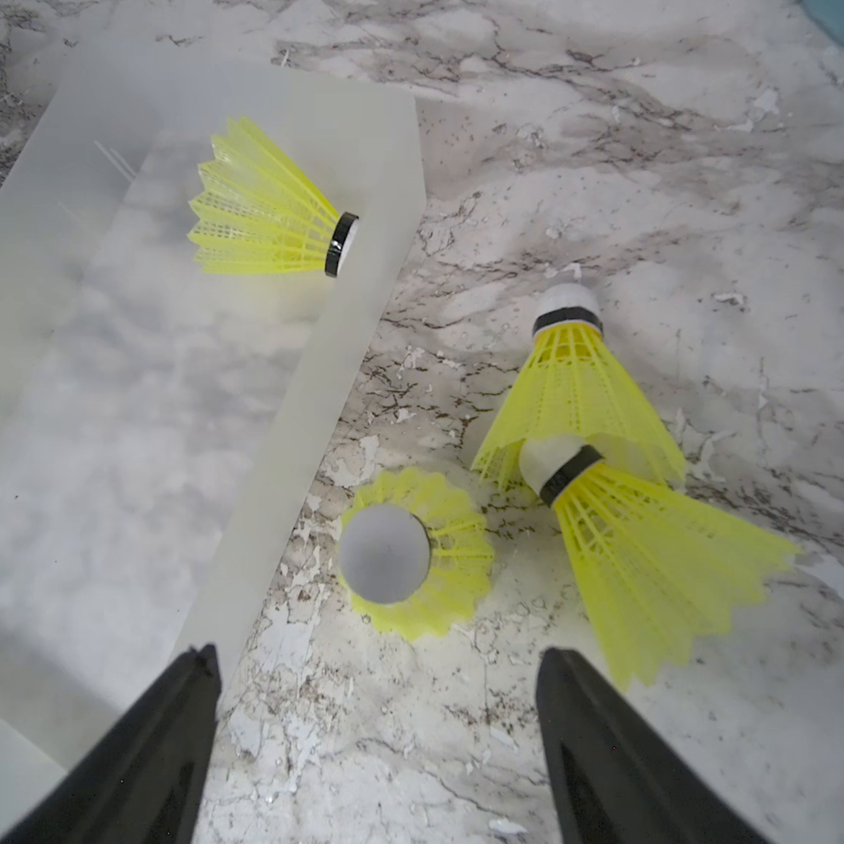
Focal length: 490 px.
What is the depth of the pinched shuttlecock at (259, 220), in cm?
20.3
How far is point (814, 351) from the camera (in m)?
0.185
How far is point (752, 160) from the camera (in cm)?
20.8
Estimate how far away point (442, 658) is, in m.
0.185
